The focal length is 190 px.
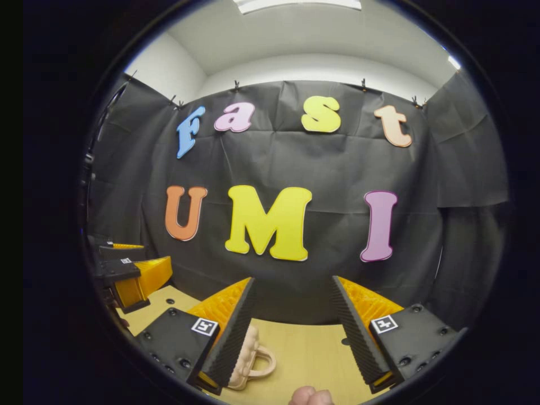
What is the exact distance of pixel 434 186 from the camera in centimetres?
63.2

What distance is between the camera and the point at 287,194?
0.74 meters

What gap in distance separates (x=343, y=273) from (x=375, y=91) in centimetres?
111.8

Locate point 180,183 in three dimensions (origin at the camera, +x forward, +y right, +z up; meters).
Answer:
(0.932, -0.493, 0.131)

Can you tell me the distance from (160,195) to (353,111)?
1.18 metres

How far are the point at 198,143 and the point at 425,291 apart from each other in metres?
1.49

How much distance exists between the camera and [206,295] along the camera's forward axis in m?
0.79

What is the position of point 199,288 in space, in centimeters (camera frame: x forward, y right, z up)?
(80.4, -37.6, -48.4)

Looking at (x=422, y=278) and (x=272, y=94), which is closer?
(x=422, y=278)

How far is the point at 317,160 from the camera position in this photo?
2.428 feet

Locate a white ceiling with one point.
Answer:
[298, 34]

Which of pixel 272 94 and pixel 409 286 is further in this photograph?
pixel 272 94

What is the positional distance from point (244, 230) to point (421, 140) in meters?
1.01

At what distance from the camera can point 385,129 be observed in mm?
707

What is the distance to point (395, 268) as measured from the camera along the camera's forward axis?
1.961 feet

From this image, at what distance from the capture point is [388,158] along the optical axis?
2.209 ft

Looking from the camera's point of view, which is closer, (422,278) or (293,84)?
(422,278)

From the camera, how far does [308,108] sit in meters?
0.80
